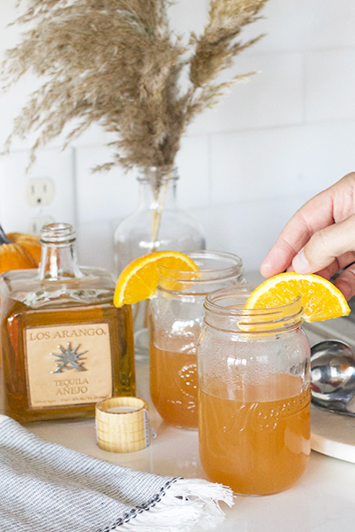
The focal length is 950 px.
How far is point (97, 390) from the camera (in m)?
0.719
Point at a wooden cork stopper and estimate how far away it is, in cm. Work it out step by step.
Location: (122, 424)
Edge pixels: (119, 397), (125, 451)
Apparent size = √((125 − 119)² + (451 − 397)²) = 54 px
Real size ≈ 3.9 cm
Distance = focal length × real size ÷ apparent size = 950 × 3.9 ÷ 54 = 68.6 cm
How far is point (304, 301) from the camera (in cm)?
64.5
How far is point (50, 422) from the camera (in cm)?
72.5
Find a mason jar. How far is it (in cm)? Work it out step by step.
Location: (253, 394)
Edge pixels: (246, 285), (258, 493)
Apparent size = √((258 − 246)² + (493 − 285)²) = 208 px
Real size ≈ 13.5 cm
Distance = focal length × real size ÷ apparent size = 950 × 13.5 ÷ 208 = 61.7 cm
